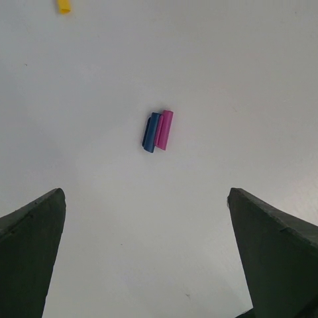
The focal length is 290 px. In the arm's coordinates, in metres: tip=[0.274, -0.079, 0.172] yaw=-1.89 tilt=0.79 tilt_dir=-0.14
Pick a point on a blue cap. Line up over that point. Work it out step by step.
Blue cap: pixel (151, 132)
Spot straight below the gripper: (176, 159)
Error right in the image ≈ -0.025 m
Error up in the image ≈ 0.031 m
Image right, in the arm's axes = (cos(yaw), sin(yaw)) = (cos(-1.89), sin(-1.89)) = (-0.314, -0.949)
Image up, in the arm's axes = (-sin(yaw), cos(yaw)) = (0.949, -0.314)
Move = error right × image right + error up × image up = -0.025 × (-0.314, -0.949) + 0.031 × (0.949, -0.314) = (0.037, 0.014) m
New position = tip + move = (0.274, -0.079) + (0.037, 0.014) = (0.311, -0.065) m
Length of the move = √(0.037² + 0.014²) = 0.040 m
Lined up before moving (within 0.02 m)? 0.040 ≥ 0.02, so no
